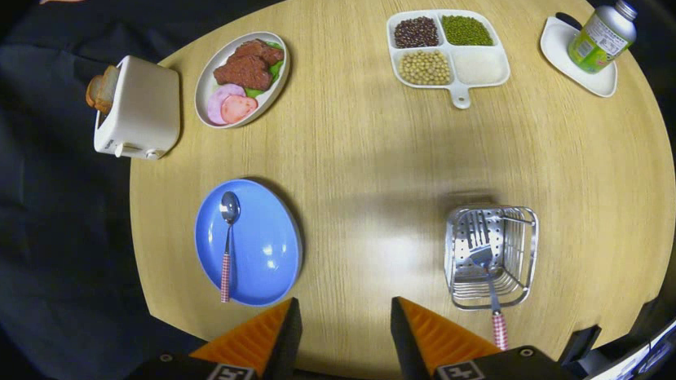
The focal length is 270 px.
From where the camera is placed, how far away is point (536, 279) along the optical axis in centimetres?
24.4

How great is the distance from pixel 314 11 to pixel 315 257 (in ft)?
1.567

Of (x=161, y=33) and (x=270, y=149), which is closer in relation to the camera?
(x=270, y=149)

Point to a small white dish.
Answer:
[596, 81]

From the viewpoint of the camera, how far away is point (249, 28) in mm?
433

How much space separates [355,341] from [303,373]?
0.456ft

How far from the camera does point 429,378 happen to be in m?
0.062

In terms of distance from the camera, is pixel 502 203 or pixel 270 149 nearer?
pixel 502 203

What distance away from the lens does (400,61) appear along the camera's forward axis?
30.9cm

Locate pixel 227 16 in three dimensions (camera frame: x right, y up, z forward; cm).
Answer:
(-30.2, 54.2, 53.1)

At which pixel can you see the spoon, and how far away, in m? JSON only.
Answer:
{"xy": [227, 243], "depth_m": 0.381}

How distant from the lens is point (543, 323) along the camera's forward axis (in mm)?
230

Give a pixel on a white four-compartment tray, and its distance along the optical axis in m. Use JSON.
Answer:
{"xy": [448, 55], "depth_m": 0.284}

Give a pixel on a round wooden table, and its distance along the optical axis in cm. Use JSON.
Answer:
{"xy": [380, 161], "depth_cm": 32.4}

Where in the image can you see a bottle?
(601, 37)

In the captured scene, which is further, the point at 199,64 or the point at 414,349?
the point at 199,64

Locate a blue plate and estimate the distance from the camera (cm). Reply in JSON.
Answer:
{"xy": [261, 251], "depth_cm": 37.2}

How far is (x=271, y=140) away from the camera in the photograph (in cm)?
38.3

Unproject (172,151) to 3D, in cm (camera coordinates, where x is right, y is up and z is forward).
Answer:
(-34.0, 9.3, 47.0)

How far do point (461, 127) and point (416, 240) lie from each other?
0.167 meters

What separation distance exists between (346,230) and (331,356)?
0.775ft

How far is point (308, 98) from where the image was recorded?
1.201 ft

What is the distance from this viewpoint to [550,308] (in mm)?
229
